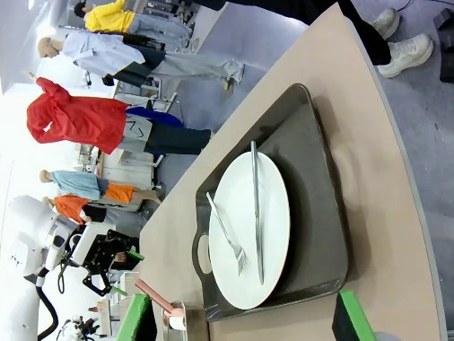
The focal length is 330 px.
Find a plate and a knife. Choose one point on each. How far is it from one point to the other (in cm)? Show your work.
Plate: at (243, 290), depth ~ 52.5 cm
Knife: at (253, 144), depth ~ 51.2 cm
Gap in the image plane ~ 23.8 cm
Depth gap = 52.5 - 51.2 = 1.3 cm
Distance = sqrt(gap in the image plane**2 + depth gap**2) = sqrt(23.8**2 + 1.3**2) = 23.8 cm
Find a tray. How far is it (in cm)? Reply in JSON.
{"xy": [287, 133], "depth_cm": 47.5}
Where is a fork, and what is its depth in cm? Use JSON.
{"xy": [239, 253], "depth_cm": 54.9}
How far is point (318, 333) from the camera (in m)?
0.393
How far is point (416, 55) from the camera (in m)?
1.073
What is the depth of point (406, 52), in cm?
109.9
